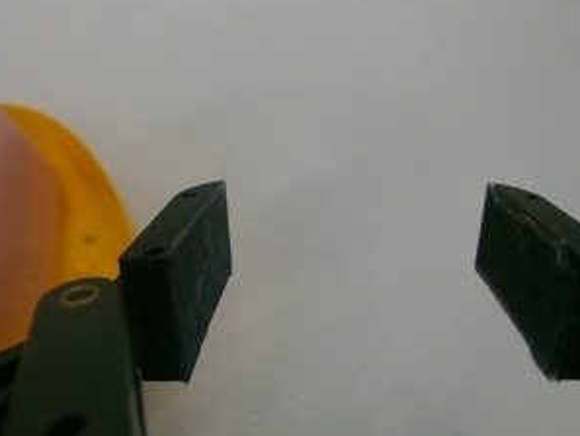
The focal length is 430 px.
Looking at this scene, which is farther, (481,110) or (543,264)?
(481,110)

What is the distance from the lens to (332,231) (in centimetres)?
21.8

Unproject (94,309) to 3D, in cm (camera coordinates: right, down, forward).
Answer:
(-3.2, 1.5, 7.2)

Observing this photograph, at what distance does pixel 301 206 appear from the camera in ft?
0.731

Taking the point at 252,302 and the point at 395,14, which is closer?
the point at 252,302

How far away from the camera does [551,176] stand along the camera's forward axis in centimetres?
24.9

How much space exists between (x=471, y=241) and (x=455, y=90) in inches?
4.29

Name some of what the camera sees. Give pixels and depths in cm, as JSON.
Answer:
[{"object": "orange toy", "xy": [22, 231], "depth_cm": 14.4}]

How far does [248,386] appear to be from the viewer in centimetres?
18.1

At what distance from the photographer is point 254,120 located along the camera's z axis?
0.245m

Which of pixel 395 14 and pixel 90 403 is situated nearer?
pixel 90 403

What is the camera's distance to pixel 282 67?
0.265 metres

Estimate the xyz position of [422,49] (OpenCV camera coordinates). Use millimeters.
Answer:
(92, -117, 287)

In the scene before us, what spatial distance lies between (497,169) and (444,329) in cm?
10.9

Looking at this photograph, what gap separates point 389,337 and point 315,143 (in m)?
0.113

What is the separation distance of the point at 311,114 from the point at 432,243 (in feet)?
0.336

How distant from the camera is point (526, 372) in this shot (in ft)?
0.636

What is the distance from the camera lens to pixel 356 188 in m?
0.231
